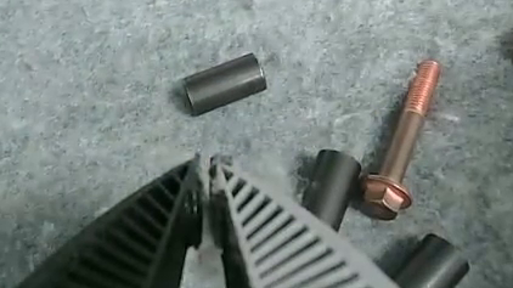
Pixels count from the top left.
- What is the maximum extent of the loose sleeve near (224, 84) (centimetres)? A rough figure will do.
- Roughly 3 cm.
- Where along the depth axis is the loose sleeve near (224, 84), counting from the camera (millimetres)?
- Roughly 227 mm.
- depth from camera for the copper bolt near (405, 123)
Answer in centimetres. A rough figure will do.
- Roughly 22 cm.
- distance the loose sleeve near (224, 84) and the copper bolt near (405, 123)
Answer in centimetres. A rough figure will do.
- Roughly 7 cm.
